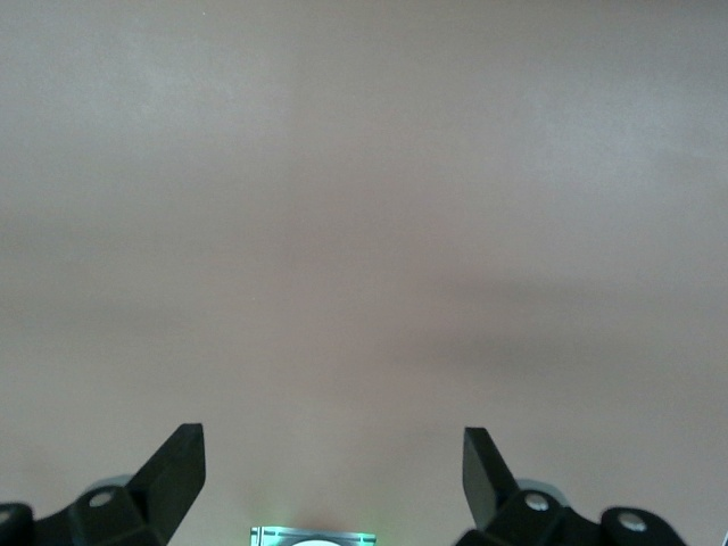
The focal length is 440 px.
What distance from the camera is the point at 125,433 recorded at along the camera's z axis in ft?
2.06

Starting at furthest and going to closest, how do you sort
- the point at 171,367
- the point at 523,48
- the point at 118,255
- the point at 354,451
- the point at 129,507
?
the point at 354,451
the point at 171,367
the point at 118,255
the point at 523,48
the point at 129,507

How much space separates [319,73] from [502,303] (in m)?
0.38

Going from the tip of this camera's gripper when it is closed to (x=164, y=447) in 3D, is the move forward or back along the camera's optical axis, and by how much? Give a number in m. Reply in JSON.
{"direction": "back", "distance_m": 0.032}

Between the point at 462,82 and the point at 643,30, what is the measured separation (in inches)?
8.80

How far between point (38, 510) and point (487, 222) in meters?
0.77

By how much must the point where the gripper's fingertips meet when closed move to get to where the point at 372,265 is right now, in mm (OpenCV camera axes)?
(18, -72, 421)

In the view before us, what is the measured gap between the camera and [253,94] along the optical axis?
0.53 metres

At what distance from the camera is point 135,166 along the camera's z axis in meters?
0.54

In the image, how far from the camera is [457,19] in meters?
0.51

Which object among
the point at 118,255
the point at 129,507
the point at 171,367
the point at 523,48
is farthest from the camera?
the point at 171,367

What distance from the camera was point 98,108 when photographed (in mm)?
522

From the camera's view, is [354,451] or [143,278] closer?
[143,278]

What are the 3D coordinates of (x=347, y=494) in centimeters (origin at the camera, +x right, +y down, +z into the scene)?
(-3.0, 33.4, 66.6)

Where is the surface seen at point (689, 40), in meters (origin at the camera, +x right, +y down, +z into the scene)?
(0.390, -0.283, 0.527)

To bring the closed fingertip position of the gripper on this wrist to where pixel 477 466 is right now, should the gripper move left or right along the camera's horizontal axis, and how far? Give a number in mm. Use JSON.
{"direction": "right", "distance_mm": 43}

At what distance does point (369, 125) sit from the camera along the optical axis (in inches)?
21.29

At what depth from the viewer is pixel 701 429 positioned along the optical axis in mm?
660

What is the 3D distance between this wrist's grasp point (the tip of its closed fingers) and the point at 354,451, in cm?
52.5

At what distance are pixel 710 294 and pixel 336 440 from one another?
0.57 m

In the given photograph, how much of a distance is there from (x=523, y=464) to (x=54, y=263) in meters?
0.72

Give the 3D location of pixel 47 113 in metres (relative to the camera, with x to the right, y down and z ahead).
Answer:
(-0.382, -0.193, 0.521)

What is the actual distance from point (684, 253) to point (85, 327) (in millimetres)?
816

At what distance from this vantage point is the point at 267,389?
0.62m

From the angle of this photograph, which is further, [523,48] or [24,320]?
[24,320]

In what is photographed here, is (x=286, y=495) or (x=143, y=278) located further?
(x=286, y=495)

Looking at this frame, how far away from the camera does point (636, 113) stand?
0.55m
